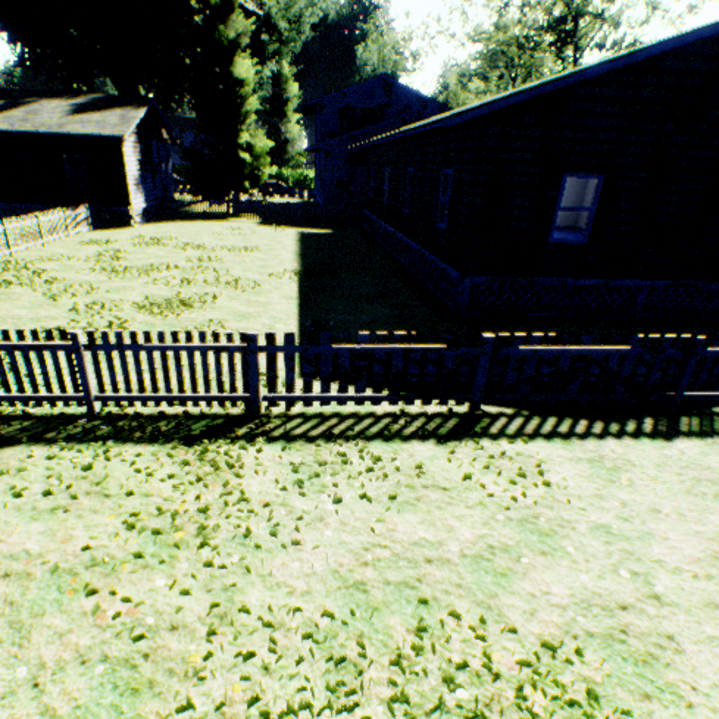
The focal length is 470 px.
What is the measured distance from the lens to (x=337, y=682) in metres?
3.33

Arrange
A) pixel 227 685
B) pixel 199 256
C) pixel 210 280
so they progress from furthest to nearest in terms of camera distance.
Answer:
pixel 199 256 → pixel 210 280 → pixel 227 685

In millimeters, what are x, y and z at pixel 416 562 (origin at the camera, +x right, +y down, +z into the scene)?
(568, 2046, 4567)

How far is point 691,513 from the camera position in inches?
220

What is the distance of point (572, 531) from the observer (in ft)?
16.9

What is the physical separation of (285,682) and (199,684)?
0.64 metres

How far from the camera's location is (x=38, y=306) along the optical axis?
11948 mm

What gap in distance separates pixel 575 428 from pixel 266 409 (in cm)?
485

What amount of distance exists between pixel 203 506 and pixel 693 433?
24.2 ft

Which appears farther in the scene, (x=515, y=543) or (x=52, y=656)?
(x=515, y=543)

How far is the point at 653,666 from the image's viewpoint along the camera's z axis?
3.68 metres

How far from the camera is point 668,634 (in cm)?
398

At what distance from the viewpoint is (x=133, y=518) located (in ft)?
16.0

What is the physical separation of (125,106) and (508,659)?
32.1 m

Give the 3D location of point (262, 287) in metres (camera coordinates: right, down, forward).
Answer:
(-3.10, -2.21, 15.05)

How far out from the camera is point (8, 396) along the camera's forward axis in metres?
6.75

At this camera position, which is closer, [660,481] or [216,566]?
[216,566]

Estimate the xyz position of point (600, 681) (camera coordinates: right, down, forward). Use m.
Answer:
(1.88, 2.52, 3.53)

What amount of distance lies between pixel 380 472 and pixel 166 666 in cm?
326

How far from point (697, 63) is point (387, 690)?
46.5 feet

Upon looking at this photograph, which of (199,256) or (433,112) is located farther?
(433,112)

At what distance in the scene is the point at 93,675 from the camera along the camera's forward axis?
10.7 ft

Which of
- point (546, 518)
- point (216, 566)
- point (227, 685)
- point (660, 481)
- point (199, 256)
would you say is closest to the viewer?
point (227, 685)
